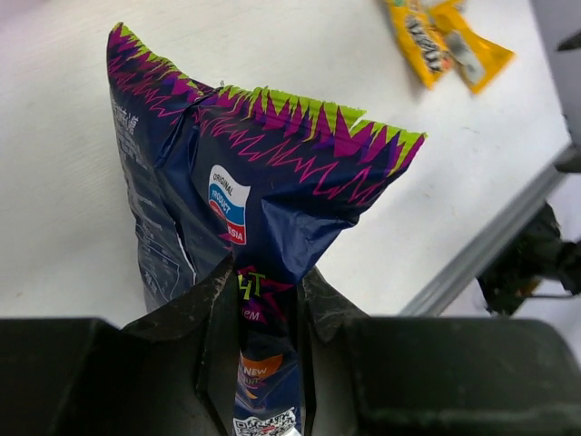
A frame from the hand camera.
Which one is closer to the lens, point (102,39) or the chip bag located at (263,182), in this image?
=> The chip bag located at (263,182)
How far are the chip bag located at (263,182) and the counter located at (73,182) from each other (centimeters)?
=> 24.3 cm
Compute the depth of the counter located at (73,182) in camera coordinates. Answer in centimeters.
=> 28.6 cm
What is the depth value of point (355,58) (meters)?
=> 0.404 m
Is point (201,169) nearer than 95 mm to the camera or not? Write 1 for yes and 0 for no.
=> 0
